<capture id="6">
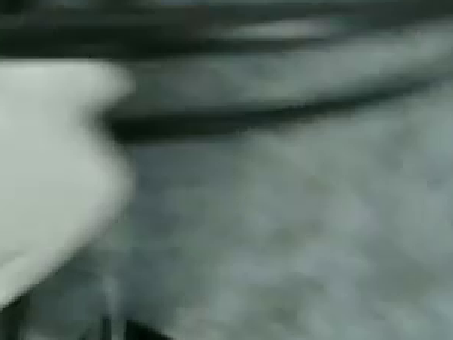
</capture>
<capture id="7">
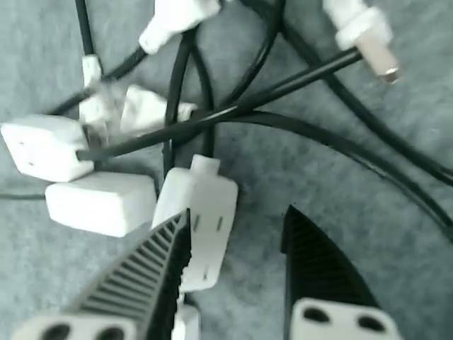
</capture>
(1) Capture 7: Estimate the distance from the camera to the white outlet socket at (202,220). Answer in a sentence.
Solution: Judging by eye, the white outlet socket at (202,220) is 12.8 centimeters from the camera.
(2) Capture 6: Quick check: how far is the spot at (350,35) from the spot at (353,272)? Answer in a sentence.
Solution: The Euclidean distance from the spot at (350,35) to the spot at (353,272) measures 4.2 centimeters.
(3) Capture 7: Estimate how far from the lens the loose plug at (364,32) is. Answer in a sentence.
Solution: The scene depth at the loose plug at (364,32) is 10.0 centimeters.
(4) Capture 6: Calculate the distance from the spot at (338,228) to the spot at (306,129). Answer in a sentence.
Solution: The spot at (338,228) and the spot at (306,129) are 1.9 centimeters apart.
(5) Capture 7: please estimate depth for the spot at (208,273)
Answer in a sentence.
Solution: Judging by eye, the spot at (208,273) is 13.2 centimeters from the camera.
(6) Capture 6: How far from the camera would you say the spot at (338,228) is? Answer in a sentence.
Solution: Seen from the camera, the spot at (338,228) lies at a depth of 11.3 centimeters.
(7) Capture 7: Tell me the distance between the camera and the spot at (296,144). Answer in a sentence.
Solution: From where the picture was taken, the spot at (296,144) is about 13.0 centimeters away.
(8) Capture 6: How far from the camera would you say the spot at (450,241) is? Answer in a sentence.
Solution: From where the picture was taken, the spot at (450,241) is about 11.8 centimeters away.
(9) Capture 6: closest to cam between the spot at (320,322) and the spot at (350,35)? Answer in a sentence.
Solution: From the camera's viewpoint, the closer of the spot at (320,322) and the spot at (350,35) is the spot at (350,35).
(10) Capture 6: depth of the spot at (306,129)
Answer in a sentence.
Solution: The picture puts the spot at (306,129) at a depth of 10.4 centimeters.
